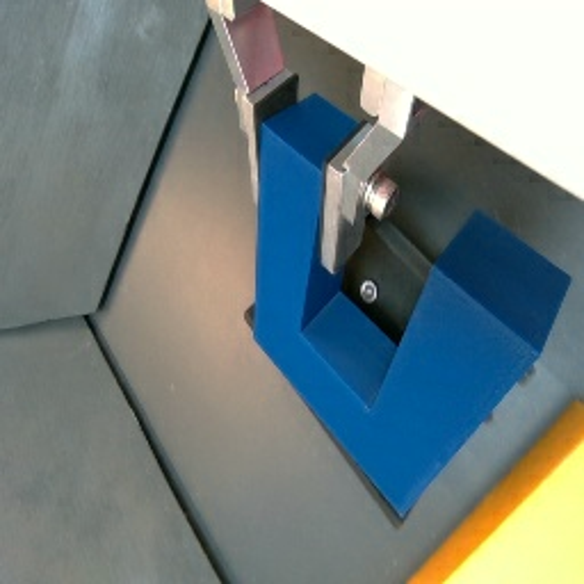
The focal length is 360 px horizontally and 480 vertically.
> In this image, which is closer: the spot at x=222, y=493 or the spot at x=377, y=338? Tell me briefly.
The spot at x=377, y=338 is closer to the camera.
> In this image, which is closer: the spot at x=302, y=530 or the spot at x=181, y=512? Tell me briefly.
The spot at x=302, y=530 is closer to the camera.
> In this image, which is closer: the spot at x=213, y=167 or the spot at x=329, y=334? Tell me briefly.
The spot at x=329, y=334 is closer to the camera.
> please estimate depth for the spot at x=179, y=366
Tell me briefly.
The spot at x=179, y=366 sits about 29.5 cm away.
